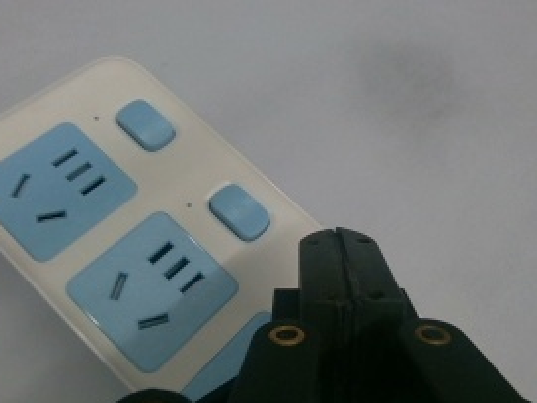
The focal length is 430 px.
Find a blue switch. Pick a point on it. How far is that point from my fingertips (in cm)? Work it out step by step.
Where the fingertips would meet: pixel (330, 265), depth: about 11.4 cm
Blue switch: pixel (141, 121), depth: about 13.5 cm
Forward = object depth - fingertip depth = 13.5 - 11.4 = 2.1 cm
Right of the fingertips: about -5.8 cm
Down from the fingertips: about -4.4 cm
Straight-line distance = sqrt(forward^2 + right^2 + down^2) = sqrt(2.1^2 + (-5.8)^2 + (-4.4)^2) = 7.6 cm
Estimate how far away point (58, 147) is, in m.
0.128
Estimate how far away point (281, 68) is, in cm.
19.2
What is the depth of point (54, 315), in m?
0.138
